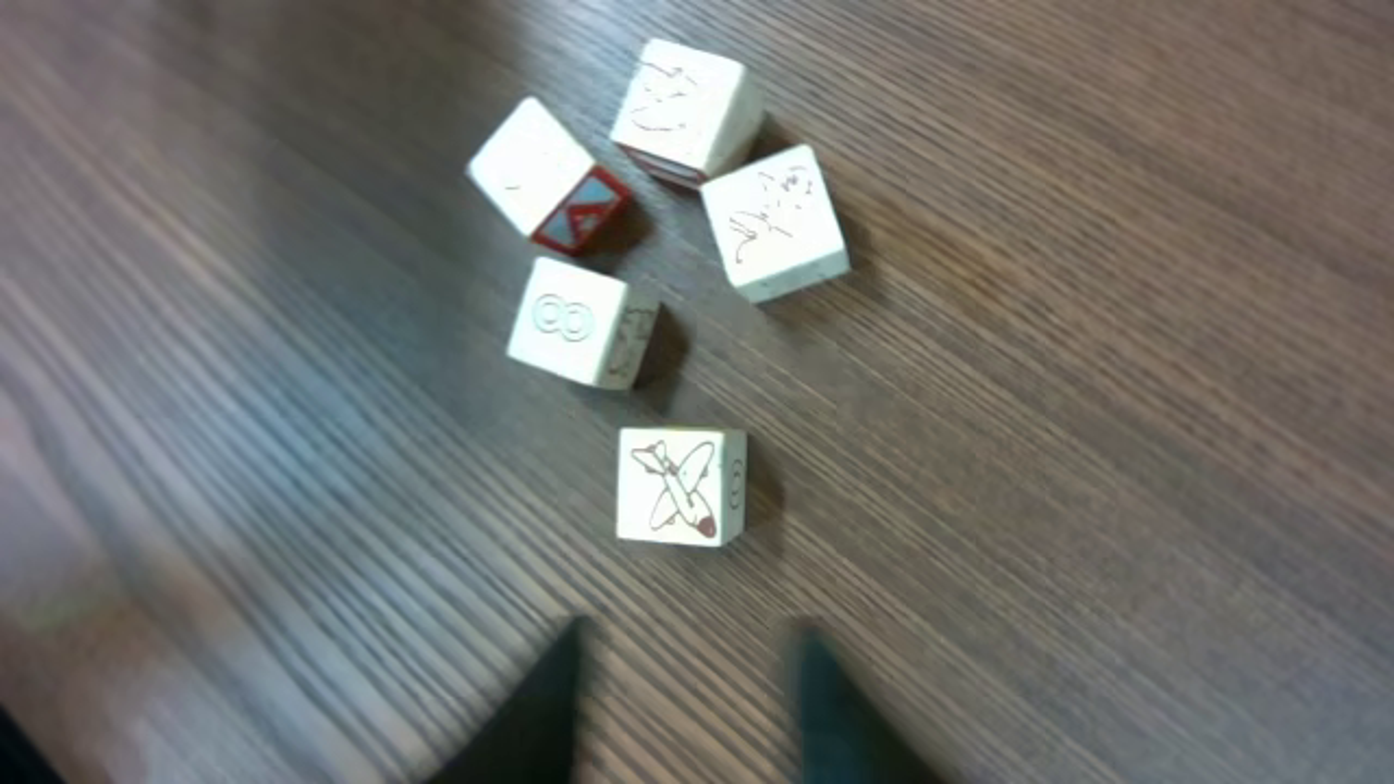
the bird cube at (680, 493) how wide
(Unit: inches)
1.4 in
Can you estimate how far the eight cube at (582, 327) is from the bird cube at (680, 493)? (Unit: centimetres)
5.2 cm
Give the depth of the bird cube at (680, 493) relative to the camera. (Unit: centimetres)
18.5 cm
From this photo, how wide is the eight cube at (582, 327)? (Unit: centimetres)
3.8 cm
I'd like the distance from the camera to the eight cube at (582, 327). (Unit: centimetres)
19.3 cm
